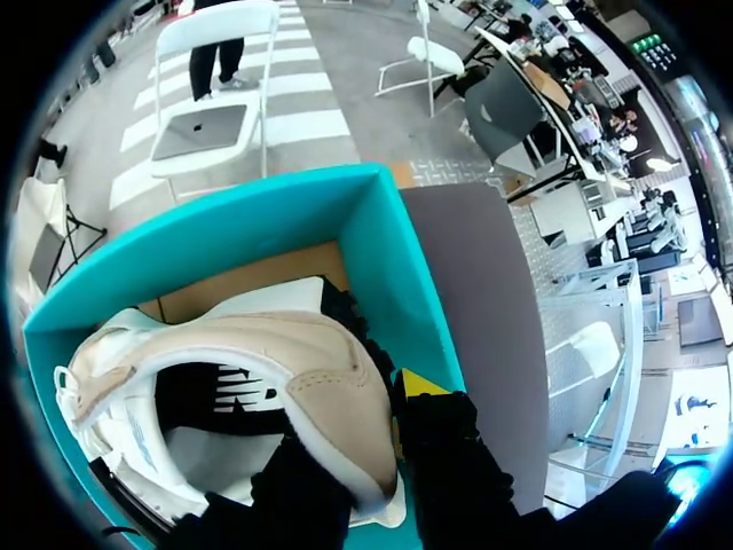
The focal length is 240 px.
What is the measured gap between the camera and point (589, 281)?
1.312 m

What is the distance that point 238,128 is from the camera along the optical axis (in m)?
0.524

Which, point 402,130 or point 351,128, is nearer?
point 351,128

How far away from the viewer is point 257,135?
0.626 m

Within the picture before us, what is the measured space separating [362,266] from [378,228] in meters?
0.056

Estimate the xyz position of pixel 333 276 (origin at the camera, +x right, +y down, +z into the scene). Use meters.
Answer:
(-0.051, -0.005, 0.246)

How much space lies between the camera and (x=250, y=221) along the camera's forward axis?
0.129 metres

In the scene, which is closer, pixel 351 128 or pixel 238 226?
pixel 238 226

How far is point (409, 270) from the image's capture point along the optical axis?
0.135 metres

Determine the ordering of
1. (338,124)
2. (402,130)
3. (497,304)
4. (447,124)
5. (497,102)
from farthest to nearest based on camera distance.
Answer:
(447,124) > (402,130) > (338,124) > (497,102) > (497,304)

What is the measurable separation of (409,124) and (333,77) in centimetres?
64.7

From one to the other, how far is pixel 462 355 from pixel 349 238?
8.49 inches

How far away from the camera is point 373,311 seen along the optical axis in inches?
8.32

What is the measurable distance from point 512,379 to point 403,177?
117.7 cm

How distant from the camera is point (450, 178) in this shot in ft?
4.506

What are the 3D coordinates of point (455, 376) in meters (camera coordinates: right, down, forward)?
(0.042, 0.055, 0.129)

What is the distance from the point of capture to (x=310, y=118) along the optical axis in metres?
1.081

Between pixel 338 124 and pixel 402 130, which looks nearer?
pixel 338 124

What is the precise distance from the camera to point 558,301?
3.916 ft

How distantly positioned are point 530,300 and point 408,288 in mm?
341

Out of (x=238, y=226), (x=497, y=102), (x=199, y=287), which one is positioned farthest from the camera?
(x=497, y=102)

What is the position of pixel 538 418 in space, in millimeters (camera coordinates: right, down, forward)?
(318, 280, 359)

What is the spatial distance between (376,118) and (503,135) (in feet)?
2.720
